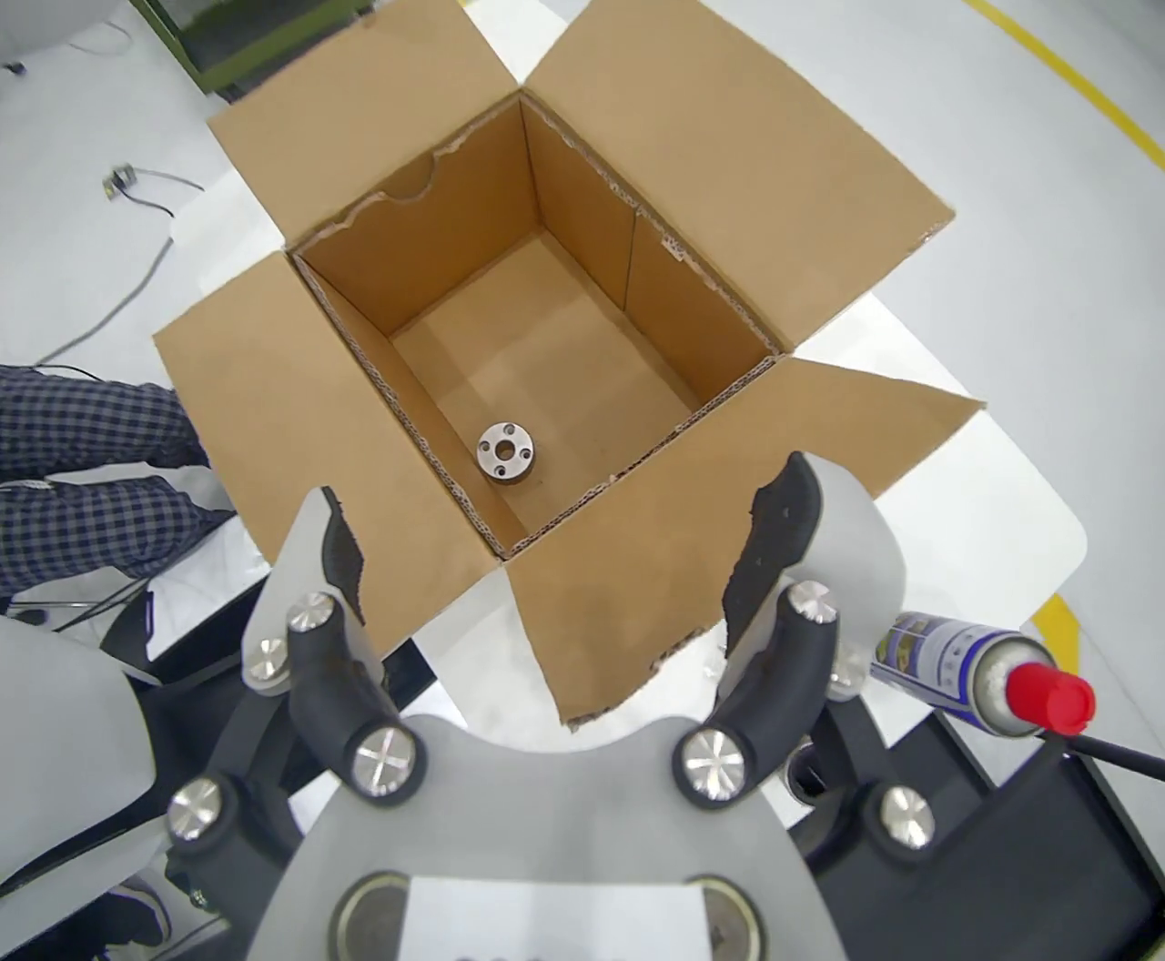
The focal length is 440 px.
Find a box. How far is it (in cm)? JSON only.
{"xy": [455, 227], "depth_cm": 41.7}
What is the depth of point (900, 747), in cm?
83.2
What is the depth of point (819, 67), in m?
1.336
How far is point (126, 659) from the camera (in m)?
0.682
